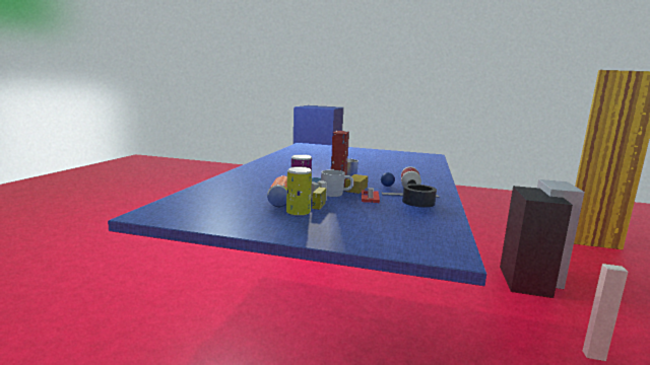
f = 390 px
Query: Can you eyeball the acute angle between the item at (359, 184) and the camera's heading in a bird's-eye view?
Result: 20°.
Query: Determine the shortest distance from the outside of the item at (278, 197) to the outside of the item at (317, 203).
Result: 6.3 centimeters.
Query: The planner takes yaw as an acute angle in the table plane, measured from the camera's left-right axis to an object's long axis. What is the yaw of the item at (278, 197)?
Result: 88°.
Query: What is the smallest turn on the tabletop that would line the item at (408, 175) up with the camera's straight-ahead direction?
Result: 9°.
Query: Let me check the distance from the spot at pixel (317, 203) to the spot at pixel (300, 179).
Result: 11.9 centimeters.
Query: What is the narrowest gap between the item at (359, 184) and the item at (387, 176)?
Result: 5.0 centimeters.
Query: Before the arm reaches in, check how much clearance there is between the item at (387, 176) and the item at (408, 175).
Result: 2.2 centimeters.
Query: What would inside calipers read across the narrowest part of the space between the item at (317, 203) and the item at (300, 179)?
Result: 2.3 centimeters.
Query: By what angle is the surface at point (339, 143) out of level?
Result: 90°.
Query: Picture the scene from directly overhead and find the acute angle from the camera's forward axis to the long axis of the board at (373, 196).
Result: 5°.
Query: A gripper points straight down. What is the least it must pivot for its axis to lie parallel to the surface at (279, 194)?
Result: 0°.
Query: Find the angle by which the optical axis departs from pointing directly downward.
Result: 76°.
